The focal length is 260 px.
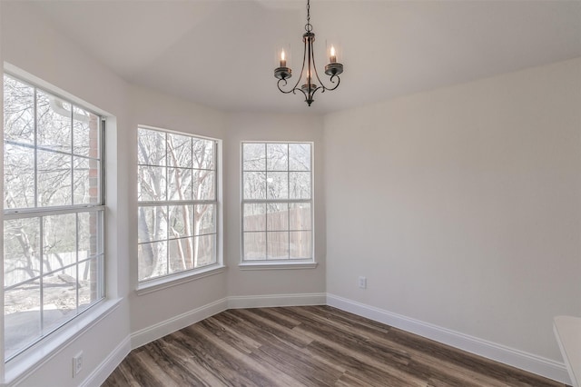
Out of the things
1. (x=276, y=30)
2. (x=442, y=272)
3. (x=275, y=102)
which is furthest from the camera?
(x=275, y=102)

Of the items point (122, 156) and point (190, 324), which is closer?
point (122, 156)

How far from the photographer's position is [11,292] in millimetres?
1422

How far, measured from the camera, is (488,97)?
222 centimetres

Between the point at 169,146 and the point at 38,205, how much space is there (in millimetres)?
1280

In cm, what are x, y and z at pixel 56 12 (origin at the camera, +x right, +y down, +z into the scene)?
(-133, -103, 150)

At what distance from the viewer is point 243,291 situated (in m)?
3.19

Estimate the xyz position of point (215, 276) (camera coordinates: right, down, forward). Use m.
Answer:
(-0.87, 0.96, 3.04)

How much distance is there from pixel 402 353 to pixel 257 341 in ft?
4.25

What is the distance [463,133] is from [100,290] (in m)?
3.35

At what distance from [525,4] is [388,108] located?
4.13 ft

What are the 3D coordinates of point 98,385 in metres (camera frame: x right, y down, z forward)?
(-1.38, 1.38, 1.89)

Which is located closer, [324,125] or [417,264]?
[417,264]

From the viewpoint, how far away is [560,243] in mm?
1950

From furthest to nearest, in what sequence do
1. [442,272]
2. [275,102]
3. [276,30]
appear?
[275,102]
[442,272]
[276,30]

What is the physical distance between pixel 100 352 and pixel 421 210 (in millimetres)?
2954

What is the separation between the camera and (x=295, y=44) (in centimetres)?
211

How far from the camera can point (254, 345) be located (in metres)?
2.39

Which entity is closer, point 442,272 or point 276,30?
point 276,30

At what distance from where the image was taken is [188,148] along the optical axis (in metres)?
2.85

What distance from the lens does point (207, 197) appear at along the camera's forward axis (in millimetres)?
3039

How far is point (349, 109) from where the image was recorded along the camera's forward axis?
9.98 ft

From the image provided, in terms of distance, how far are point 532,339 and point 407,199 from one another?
4.68 ft
